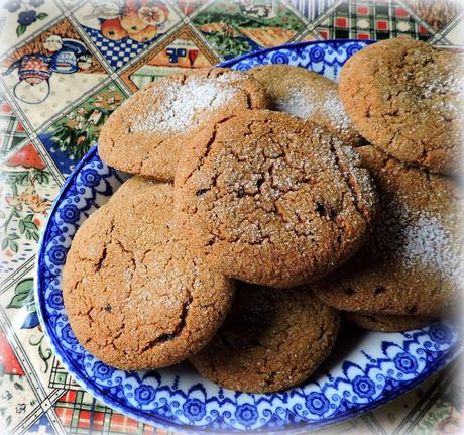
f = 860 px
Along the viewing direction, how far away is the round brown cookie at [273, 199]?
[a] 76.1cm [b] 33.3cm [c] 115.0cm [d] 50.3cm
b

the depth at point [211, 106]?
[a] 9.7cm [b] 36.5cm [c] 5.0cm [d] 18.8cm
b

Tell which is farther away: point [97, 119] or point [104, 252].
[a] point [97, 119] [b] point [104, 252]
a

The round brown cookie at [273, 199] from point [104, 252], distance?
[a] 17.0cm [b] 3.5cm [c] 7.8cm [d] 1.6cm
c

